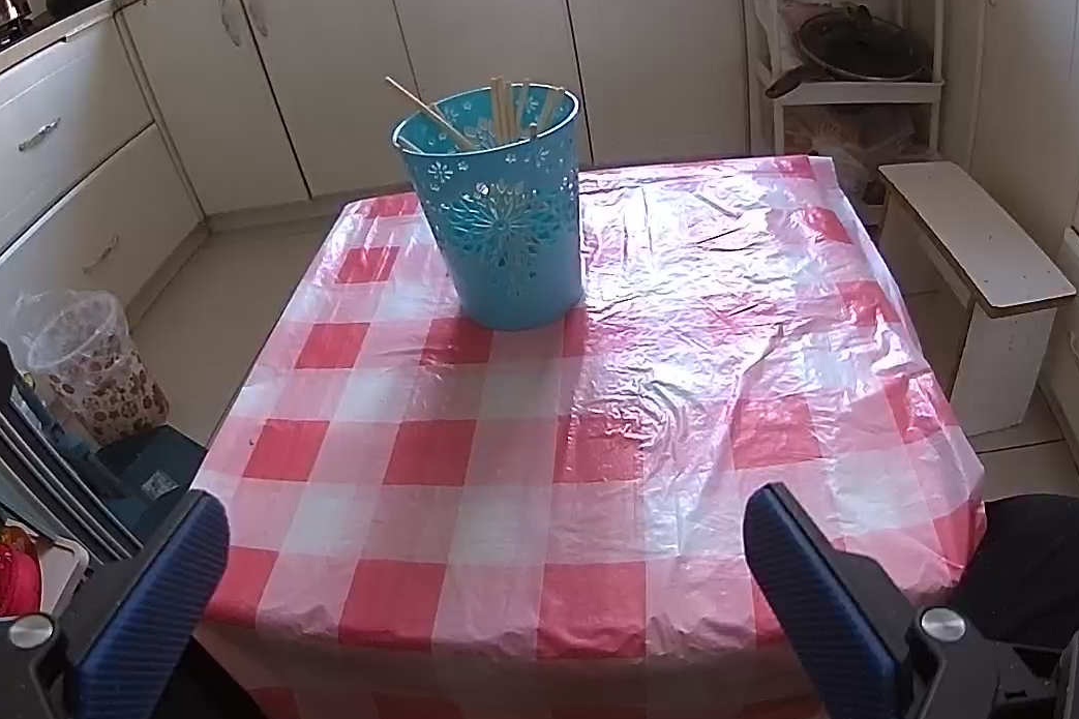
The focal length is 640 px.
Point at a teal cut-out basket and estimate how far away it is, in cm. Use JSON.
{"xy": [501, 211], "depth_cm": 41.8}
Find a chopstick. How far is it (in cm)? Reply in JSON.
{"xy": [432, 113], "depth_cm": 46.8}
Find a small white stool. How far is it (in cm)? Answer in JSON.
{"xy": [950, 235], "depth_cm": 70.7}
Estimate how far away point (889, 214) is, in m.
0.864
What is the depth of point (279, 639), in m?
0.324
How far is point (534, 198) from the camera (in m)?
0.416
